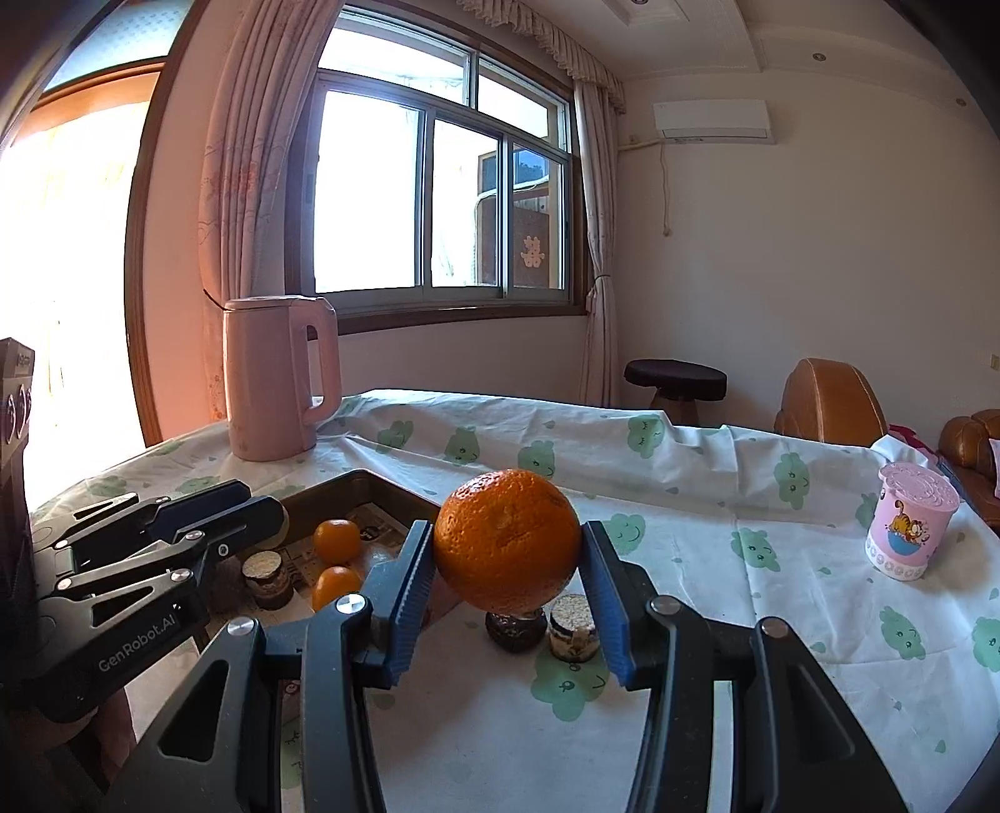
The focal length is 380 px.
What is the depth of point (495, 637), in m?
0.201
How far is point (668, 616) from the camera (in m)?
0.070
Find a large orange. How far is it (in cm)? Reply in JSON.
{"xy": [508, 529], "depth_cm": 10.2}
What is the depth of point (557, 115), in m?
1.921
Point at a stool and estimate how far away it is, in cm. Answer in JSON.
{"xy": [682, 385], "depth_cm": 182.9}
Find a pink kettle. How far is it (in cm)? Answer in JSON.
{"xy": [265, 351], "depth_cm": 41.3}
